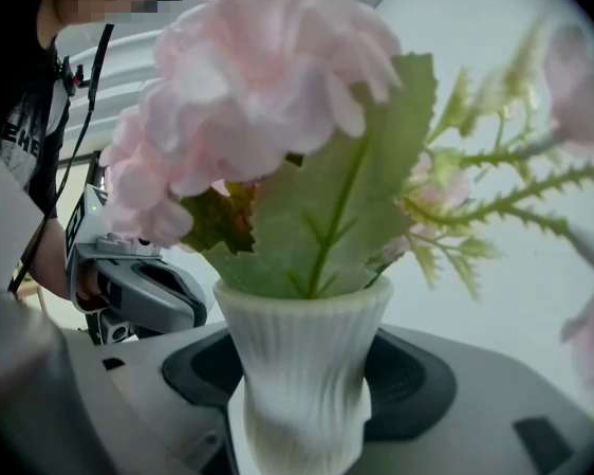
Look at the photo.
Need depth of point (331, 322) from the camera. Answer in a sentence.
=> From the viewpoint of this photo, point (331, 322) is 5.1 centimetres away.
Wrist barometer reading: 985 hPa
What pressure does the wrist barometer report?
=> The wrist barometer reports 985 hPa.
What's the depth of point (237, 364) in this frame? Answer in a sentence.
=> From the viewpoint of this photo, point (237, 364) is 6.6 centimetres away.
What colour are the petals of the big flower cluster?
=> The petals are pale pink.
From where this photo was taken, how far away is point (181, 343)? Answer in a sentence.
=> Looking through the camera, point (181, 343) is about 5.0 centimetres away.
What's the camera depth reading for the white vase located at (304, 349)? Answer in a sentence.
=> The white vase located at (304, 349) is at a depth of 5.2 centimetres.
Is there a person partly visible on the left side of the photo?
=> Yes, part of a person can be seen on the left.
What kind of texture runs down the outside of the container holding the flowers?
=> It has vertical ridges running down its sides.
